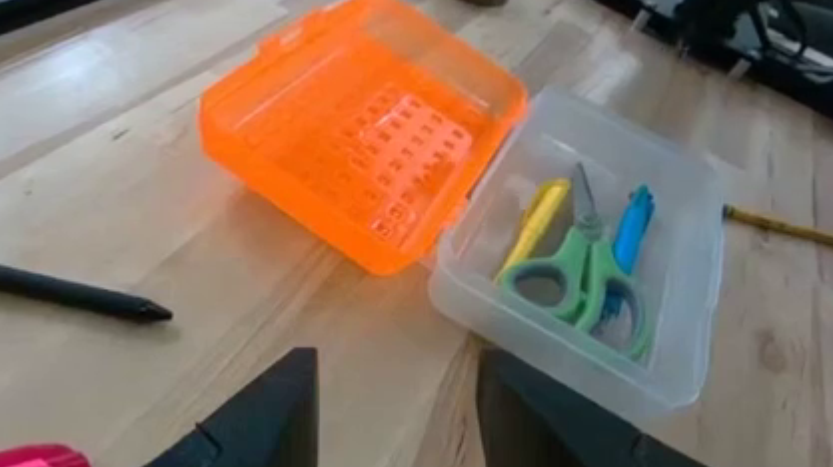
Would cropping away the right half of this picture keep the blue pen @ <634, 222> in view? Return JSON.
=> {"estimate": "no"}
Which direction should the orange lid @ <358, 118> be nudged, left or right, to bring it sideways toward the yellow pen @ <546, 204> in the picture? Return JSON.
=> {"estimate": "right"}
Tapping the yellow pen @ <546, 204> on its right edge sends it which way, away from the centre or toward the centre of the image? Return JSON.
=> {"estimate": "toward the centre"}
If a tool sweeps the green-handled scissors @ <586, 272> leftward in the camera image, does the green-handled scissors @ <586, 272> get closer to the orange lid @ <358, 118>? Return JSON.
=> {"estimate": "yes"}
